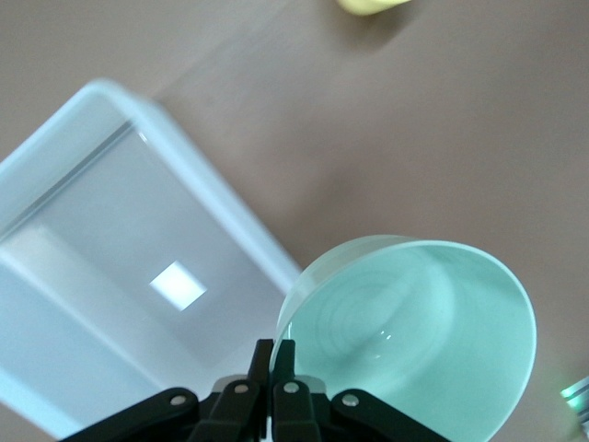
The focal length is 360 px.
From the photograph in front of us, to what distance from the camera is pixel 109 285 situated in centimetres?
37.5

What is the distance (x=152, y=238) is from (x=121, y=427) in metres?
0.285

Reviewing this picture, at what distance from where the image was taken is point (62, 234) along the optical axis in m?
0.352

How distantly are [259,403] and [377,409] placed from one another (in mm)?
38

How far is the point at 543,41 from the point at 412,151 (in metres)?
0.150

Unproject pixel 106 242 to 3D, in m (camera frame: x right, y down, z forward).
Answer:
(-0.193, 0.018, 0.358)

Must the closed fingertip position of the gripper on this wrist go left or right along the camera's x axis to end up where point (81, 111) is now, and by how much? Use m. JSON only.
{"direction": "left", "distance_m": 0.131}

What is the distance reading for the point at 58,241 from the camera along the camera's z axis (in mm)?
354

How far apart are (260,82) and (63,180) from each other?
206mm

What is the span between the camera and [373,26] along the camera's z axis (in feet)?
1.018

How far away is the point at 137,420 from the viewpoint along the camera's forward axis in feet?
0.325

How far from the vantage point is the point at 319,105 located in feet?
1.083

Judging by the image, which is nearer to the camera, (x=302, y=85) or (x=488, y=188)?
(x=302, y=85)

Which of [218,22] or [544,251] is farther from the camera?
[544,251]

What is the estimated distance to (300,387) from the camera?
11.8 cm

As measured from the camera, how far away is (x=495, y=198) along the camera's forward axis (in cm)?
37.5

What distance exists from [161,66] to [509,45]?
31.5cm

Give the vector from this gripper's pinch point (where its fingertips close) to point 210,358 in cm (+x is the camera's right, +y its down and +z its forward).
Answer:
(-9.1, 9.4, 25.1)

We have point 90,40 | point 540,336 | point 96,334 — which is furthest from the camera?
point 540,336

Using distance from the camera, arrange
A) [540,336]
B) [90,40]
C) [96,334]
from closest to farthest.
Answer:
[90,40]
[96,334]
[540,336]

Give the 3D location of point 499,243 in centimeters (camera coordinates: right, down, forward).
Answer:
(22.4, 2.1, 39.3)

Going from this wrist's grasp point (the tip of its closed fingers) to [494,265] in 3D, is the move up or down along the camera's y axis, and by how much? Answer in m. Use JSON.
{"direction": "up", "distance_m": 0.044}

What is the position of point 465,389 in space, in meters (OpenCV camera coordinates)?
(0.089, 0.088, 0.188)

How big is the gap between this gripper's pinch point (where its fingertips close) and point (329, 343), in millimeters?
57

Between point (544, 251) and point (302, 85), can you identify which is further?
point (544, 251)

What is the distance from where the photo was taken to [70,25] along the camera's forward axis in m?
0.294

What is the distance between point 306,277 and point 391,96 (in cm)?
23.8
